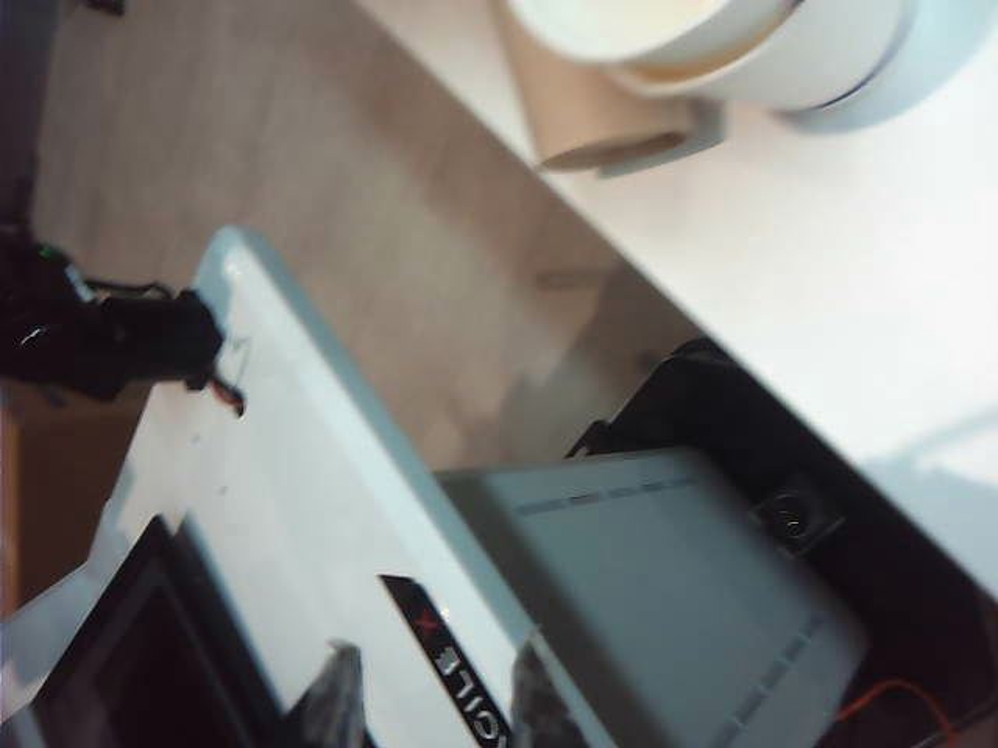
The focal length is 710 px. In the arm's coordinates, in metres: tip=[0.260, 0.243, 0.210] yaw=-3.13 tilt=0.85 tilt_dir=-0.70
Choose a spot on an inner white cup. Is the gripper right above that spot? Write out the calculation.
Inner white cup: pixel (604, 31)
Spot straight below the gripper: (849, 479)
Gap right in the image: about -0.019 m
Gap up in the image: about 0.108 m
Image right, in the arm's axes = (cos(yaw), sin(yaw)) = (cos(-3.13), sin(-3.13)) = (-1.000, -0.012)
Image up, in the arm's axes = (-sin(yaw), cos(yaw)) = (0.012, -1.000)
Move = gap right * image right + gap up * image up = -0.019 * (-1.000, -0.012) + 0.108 * (0.012, -1.000) = (0.020, -0.108) m
Target = tip + move = (0.260, 0.243) + (0.020, -0.108) = (0.280, 0.135) m
Length of the move = sqrt(0.020^2 + (-0.108)^2) = 0.110 m
Lined up (within 0.02 m)? 0.110 >= 0.02, so no
